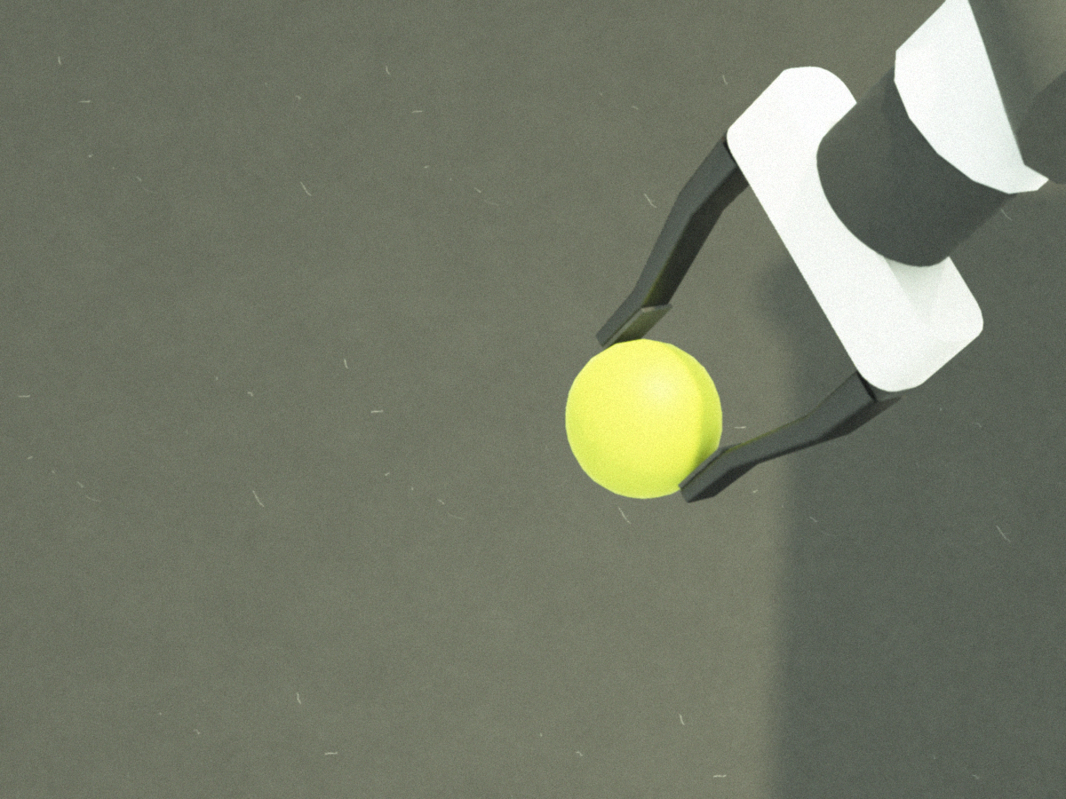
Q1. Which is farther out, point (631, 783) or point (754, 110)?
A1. Point (631, 783) lies farther out.

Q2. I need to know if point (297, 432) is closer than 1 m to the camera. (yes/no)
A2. no

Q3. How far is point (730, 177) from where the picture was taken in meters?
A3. It's 0.99 m away.

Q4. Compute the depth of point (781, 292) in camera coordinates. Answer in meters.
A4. I'd estimate 2.28 m.

